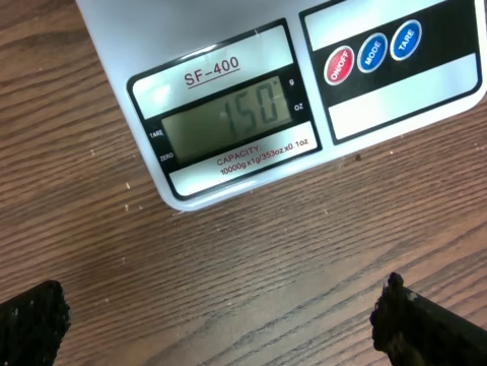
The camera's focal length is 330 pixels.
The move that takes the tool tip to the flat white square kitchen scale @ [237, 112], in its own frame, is 0.00 m right, 0.04 m up and 0.07 m forward.
